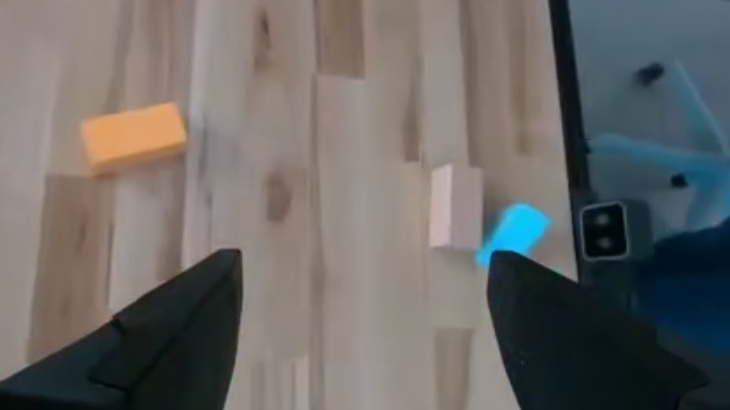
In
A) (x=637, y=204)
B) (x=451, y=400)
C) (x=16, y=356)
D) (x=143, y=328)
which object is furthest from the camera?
(x=637, y=204)

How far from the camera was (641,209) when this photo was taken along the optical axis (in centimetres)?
44.9

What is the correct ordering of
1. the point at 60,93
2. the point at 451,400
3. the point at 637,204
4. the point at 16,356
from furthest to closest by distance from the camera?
1. the point at 637,204
2. the point at 451,400
3. the point at 60,93
4. the point at 16,356

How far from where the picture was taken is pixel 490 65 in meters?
0.487

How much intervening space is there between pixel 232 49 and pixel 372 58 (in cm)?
11.1

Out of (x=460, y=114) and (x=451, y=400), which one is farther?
(x=460, y=114)

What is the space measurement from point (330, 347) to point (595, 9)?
162.2cm

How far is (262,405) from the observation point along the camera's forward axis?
373 millimetres

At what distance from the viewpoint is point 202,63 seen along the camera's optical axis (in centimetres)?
39.8

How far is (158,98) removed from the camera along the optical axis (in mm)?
383

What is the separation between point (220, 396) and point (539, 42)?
488 millimetres

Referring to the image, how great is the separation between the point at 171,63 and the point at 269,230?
0.137 meters

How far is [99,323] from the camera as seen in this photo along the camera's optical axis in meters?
0.345

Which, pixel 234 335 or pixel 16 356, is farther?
pixel 16 356

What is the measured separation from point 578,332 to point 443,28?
43.0cm

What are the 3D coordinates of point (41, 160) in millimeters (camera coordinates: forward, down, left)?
(349, -29, 208)

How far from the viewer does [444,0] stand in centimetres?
48.3

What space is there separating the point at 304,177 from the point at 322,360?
0.420 ft

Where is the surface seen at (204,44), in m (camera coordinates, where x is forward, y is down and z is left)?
(0.401, -0.117, 0.117)

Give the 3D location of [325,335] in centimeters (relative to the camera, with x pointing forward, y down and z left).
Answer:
(39.6, 9.0, 2.8)

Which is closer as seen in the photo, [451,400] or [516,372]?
[516,372]

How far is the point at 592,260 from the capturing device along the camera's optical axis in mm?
464

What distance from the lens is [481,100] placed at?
1.566 ft
